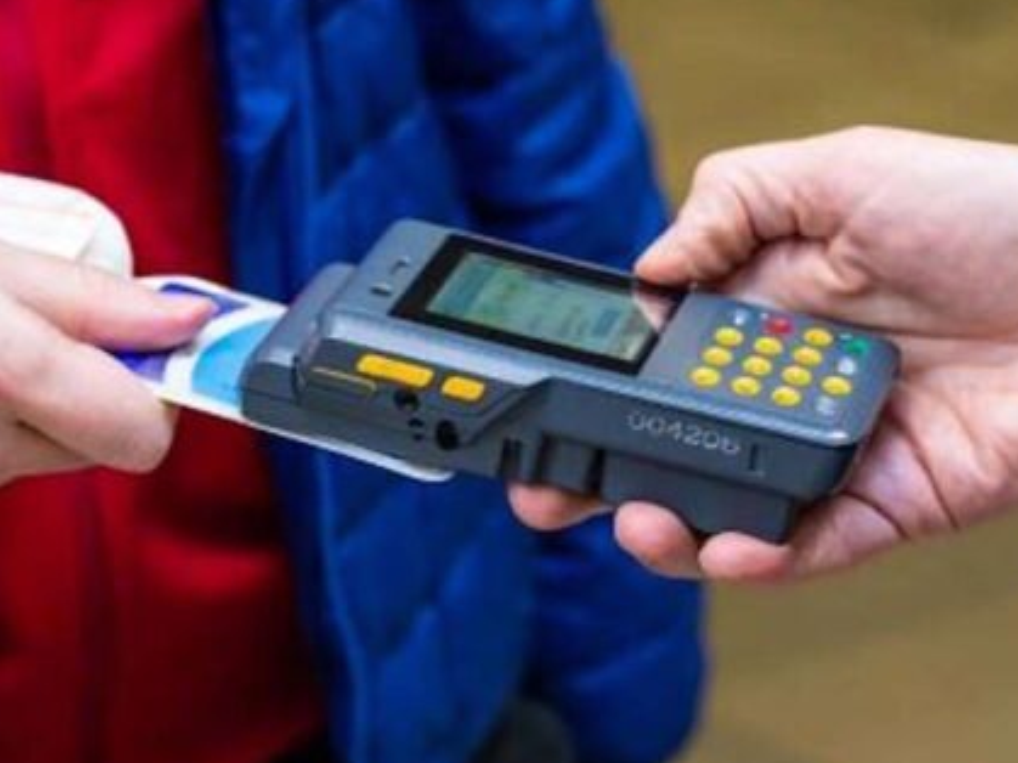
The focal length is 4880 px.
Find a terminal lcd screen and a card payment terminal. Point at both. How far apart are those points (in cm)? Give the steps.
Terminal lcd screen: at (540, 307), depth ≈ 135.6 cm
Card payment terminal: at (572, 377), depth ≈ 131.9 cm
Gap in the image plane ≈ 2.4 cm
Depth gap = 135.6 − 131.9 = 3.7 cm
Straight-line distance = √(gap in the image plane² + depth gap²) = √(2.4² + 3.7²) = 4.4 cm
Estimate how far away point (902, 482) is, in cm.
140.9
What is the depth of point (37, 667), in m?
1.48
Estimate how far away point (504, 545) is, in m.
1.61
